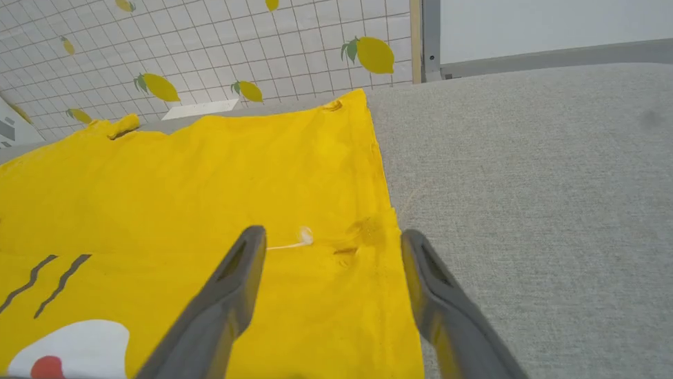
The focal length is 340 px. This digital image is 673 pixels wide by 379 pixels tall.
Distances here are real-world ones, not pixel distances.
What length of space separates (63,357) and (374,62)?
784 mm

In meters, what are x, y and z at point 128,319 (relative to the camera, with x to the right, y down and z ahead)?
(-0.119, 0.075, 0.185)

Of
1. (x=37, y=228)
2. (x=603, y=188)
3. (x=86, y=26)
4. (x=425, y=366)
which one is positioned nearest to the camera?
(x=425, y=366)

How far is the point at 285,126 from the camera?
0.316 metres

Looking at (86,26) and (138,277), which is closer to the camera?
(138,277)

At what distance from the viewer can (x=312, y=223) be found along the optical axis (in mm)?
219

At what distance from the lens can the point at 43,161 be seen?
1.143 ft

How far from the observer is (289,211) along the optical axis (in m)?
0.231

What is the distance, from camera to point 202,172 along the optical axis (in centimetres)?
28.2

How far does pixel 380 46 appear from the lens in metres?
0.785

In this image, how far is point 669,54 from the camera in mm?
883

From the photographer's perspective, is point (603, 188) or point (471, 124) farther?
point (471, 124)

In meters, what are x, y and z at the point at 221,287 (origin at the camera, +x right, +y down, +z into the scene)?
(-0.028, 0.024, 0.080)

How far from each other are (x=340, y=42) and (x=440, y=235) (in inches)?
27.24

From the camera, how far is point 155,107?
979mm

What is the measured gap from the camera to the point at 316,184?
0.808 feet

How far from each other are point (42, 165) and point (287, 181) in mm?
290

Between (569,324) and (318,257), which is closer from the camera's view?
(569,324)

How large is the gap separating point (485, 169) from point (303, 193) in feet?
0.409

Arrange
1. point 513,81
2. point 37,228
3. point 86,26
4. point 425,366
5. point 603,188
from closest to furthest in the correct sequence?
1. point 425,366
2. point 603,188
3. point 37,228
4. point 513,81
5. point 86,26

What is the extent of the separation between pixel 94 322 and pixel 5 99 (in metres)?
1.298

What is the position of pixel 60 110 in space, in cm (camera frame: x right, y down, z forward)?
(-87.5, -25.3, 103.1)

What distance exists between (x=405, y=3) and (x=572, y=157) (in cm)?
60.8
